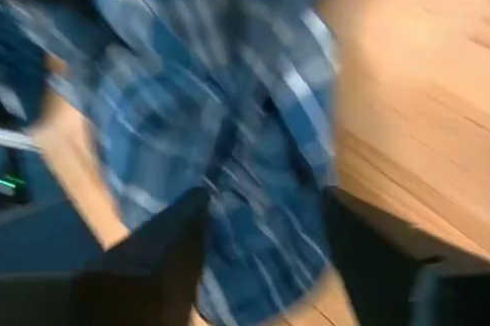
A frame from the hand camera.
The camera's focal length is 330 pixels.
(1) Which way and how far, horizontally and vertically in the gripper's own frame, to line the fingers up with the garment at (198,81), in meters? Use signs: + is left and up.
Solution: [+0.029, +0.027]
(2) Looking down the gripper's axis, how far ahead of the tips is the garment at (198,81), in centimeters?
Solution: 7.1
